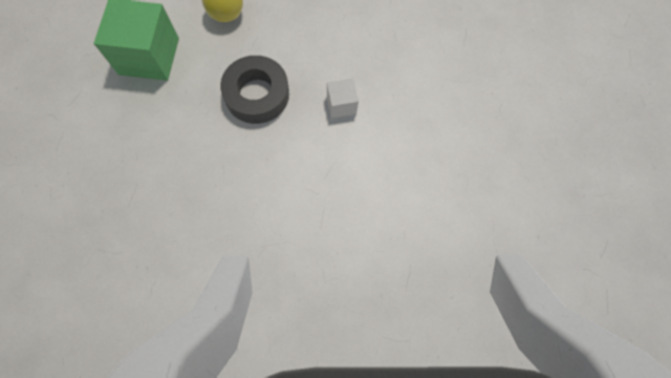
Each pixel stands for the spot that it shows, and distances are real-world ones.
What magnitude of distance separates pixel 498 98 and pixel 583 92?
0.085 m

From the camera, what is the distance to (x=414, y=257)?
374 millimetres

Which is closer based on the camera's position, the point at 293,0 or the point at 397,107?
the point at 397,107

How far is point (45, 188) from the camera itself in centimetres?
38.5

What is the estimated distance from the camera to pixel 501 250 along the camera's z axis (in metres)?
0.378

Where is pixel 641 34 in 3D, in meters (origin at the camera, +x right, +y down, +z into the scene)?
(0.316, -0.160, 0.452)

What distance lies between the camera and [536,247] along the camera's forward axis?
1.247 ft

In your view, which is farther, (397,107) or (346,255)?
(397,107)

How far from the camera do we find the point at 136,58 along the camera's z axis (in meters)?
0.389

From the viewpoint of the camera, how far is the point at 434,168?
0.400 metres

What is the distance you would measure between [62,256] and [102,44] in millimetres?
183

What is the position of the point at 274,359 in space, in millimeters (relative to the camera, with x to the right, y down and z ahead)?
(-49, 135, 347)

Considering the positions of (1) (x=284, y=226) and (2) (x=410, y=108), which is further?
(2) (x=410, y=108)

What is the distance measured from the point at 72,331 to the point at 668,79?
0.593 metres

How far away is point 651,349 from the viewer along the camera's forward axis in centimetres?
35.6

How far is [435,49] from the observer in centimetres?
44.0

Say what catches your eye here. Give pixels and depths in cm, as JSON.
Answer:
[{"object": "block", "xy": [137, 39], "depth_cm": 37.8}, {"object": "cube", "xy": [342, 98], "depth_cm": 39.2}]

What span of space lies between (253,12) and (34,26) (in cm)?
21.8
